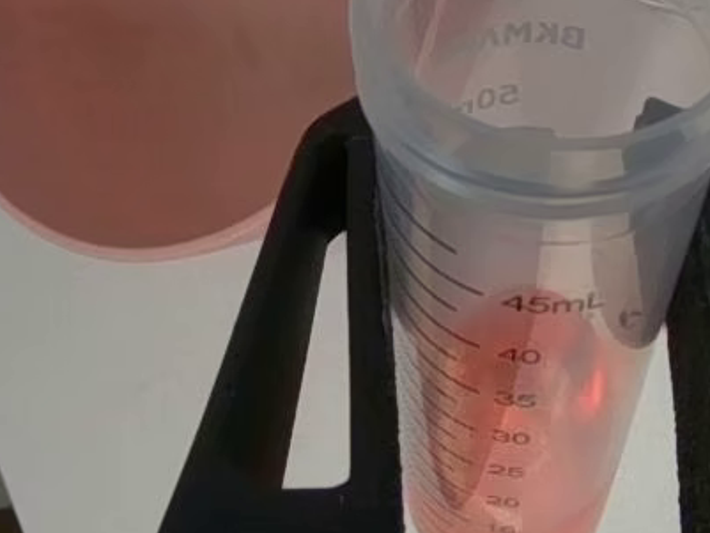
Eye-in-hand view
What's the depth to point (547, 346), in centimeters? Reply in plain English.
The distance from the camera to point (547, 346) is 11.1 centimeters.
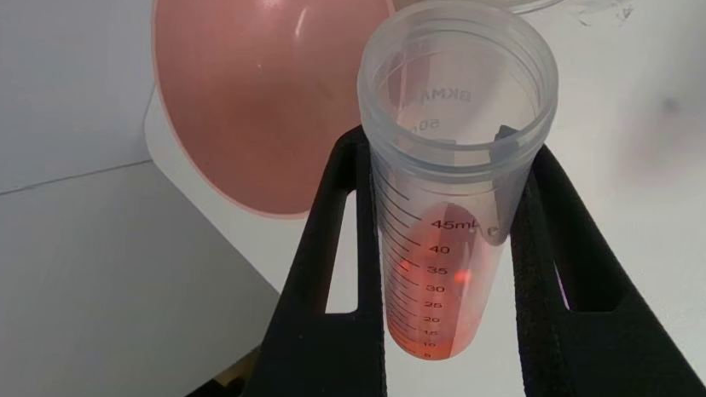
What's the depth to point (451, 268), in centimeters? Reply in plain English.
The distance from the camera to point (451, 268) is 11.8 centimeters.
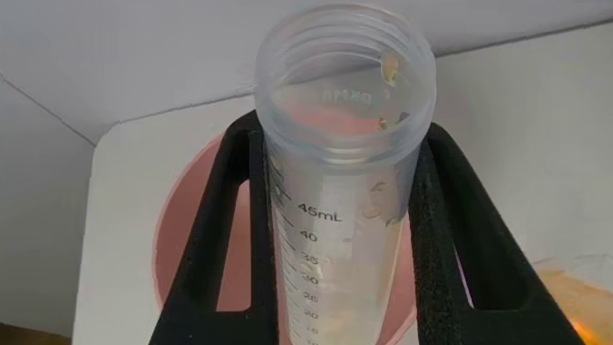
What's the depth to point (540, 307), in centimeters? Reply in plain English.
The distance from the camera to point (540, 307) is 7.9 centimeters.
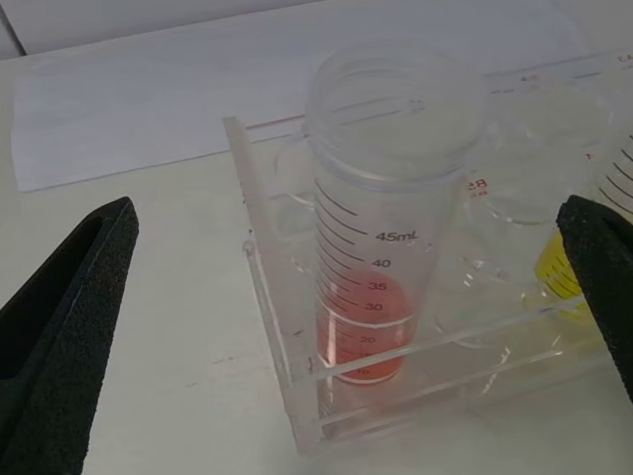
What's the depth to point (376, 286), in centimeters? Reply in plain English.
The distance from the camera to point (376, 286) is 11.5 centimeters.
